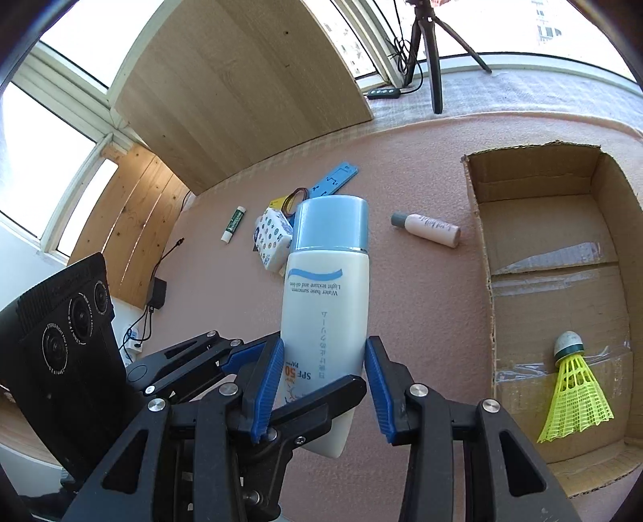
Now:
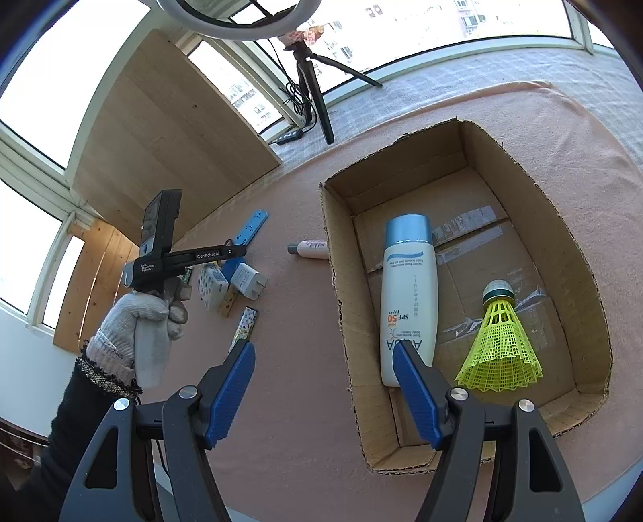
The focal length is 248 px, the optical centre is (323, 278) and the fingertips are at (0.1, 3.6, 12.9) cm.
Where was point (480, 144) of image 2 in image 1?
[613, 181]
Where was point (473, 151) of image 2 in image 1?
[603, 183]
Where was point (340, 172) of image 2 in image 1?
[486, 152]
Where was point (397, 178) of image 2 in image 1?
[531, 179]
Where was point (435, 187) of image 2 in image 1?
[560, 203]
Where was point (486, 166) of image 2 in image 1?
[610, 203]
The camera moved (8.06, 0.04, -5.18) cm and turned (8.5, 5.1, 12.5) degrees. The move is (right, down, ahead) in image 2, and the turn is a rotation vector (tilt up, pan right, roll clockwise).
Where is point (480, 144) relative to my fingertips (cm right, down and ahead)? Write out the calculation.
Match in image 1: (613, 181)
Lens distortion: too large to triangulate
Depth ≈ 17.1 cm
Right of the camera ≈ 14.7 cm
Down from the camera ≈ -12.4 cm
Offset = (right, down, depth) - fingertips = (14.7, -12.4, 17.1) - (0.1, 3.6, 12.9) = (14.6, -16.0, 4.2) cm
Would closing now pinch that exact spot? no
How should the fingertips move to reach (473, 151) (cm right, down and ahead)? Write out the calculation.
Match in image 1: (603, 183)
Lens distortion: too large to triangulate
Depth ≈ 19.0 cm
Right of the camera ≈ 15.1 cm
Down from the camera ≈ -12.7 cm
Offset = (right, down, depth) - fingertips = (15.1, -12.7, 19.0) - (0.1, 3.6, 12.9) = (15.0, -16.3, 6.1) cm
Would closing now pinch that exact spot? no
